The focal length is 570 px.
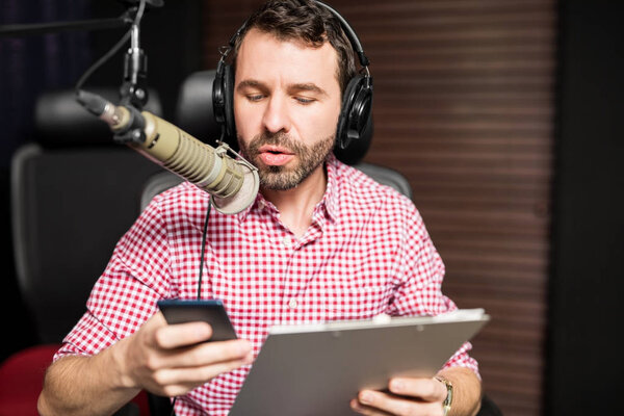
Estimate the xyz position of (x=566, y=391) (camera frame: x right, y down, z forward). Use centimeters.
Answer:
(91, 66, 204)

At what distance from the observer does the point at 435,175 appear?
2291 millimetres

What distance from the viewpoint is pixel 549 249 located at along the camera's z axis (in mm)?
2150

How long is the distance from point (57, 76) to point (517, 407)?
221 cm

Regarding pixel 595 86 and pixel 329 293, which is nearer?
pixel 329 293

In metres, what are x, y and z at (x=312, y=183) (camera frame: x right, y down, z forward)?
(0.00, -0.05, 1.18)

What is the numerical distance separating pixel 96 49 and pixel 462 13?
59.0 inches

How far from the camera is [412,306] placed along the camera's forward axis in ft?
3.76

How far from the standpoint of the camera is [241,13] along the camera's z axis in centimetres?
249

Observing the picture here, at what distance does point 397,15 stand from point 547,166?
0.82 metres

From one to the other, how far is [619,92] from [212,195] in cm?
165

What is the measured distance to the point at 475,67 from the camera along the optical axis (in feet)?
7.12

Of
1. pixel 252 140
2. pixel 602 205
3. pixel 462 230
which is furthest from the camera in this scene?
pixel 462 230

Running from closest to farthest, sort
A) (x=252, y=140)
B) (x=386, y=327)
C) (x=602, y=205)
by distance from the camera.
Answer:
(x=386, y=327)
(x=252, y=140)
(x=602, y=205)

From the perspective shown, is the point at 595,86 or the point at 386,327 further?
the point at 595,86

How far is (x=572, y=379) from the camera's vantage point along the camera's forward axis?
2.03 m

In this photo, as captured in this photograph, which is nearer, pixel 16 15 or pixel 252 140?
pixel 252 140

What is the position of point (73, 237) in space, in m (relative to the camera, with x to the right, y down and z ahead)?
(-0.72, 0.09, 1.73)

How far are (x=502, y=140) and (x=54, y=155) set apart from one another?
1564 millimetres

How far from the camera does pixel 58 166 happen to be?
168 cm

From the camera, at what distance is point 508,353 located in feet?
7.36

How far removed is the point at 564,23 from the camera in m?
1.94

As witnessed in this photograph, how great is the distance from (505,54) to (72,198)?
160cm
